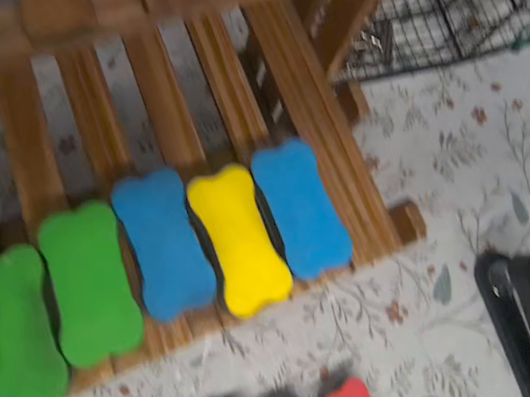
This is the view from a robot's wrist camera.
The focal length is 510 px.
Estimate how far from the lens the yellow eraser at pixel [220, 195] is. 0.27 metres.
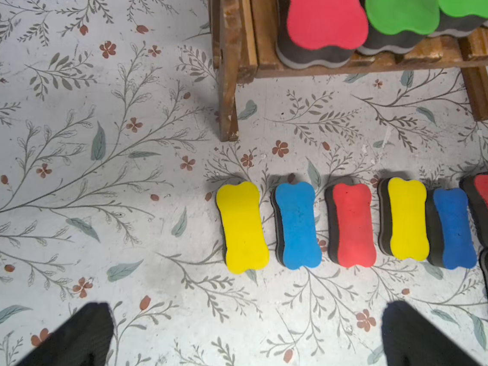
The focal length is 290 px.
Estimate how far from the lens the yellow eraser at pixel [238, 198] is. 0.26 metres.
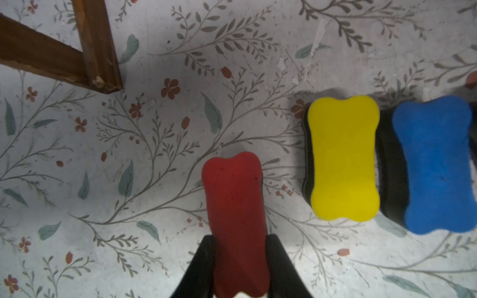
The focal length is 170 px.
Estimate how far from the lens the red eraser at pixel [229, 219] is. 0.09 metres.
